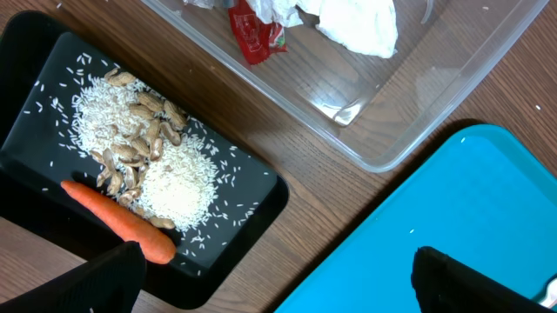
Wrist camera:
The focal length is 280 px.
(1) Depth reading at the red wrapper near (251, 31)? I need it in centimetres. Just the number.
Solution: 23.1
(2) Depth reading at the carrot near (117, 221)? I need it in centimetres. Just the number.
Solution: 29.1
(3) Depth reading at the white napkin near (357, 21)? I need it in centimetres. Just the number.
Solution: 25.0
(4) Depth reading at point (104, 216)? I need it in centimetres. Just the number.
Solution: 28.9
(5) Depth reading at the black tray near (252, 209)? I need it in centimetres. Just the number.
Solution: 31.4
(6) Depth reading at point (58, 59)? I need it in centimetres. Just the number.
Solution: 26.0
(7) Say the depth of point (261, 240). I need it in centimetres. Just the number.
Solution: 32.9
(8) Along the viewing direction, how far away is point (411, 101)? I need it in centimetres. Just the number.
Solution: 28.9
